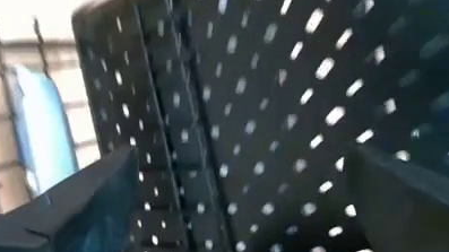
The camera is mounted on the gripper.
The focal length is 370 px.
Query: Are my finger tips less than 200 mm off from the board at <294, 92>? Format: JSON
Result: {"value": true}
